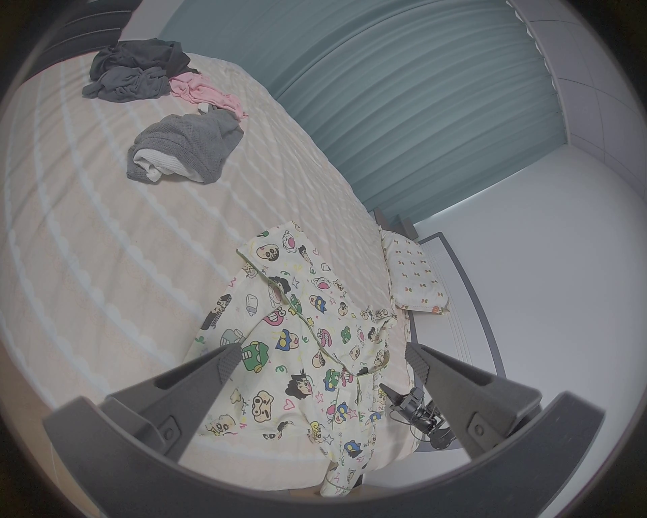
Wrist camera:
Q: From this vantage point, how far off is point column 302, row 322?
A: It's 33.3 cm away.
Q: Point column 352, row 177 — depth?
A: About 143.4 cm from the camera.
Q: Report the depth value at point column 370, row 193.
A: The camera is 151.2 cm from point column 370, row 193.
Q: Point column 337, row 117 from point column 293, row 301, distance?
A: Around 141.0 cm.
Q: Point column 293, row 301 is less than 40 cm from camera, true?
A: Yes.
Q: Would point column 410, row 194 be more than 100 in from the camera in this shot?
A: No.
